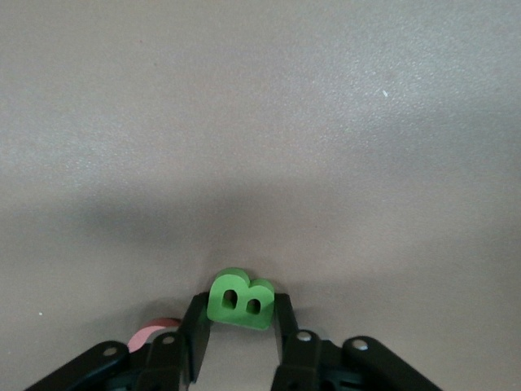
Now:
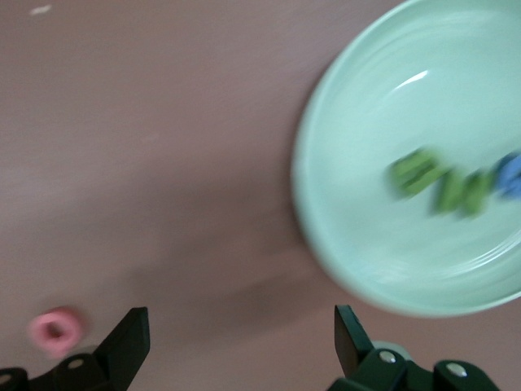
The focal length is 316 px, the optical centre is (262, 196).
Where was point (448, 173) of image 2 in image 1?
out of view
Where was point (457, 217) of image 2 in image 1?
out of view
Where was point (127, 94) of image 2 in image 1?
[368, 29]
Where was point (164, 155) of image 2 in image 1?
[396, 127]
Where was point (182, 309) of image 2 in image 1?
hidden
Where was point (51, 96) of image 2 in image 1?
[258, 11]
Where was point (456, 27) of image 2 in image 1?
out of view
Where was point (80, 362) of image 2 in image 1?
on the gripper
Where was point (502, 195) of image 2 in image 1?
out of view
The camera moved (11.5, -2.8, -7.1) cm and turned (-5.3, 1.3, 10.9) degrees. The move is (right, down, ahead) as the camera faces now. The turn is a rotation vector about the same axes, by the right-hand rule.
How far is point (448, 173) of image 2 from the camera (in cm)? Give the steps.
Match in image 1: out of view, so can't triangulate
Depth by eye ≈ 20.7 cm
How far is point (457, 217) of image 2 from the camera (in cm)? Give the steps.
Match in image 1: out of view, so can't triangulate
Depth by eye ≈ 21.6 cm
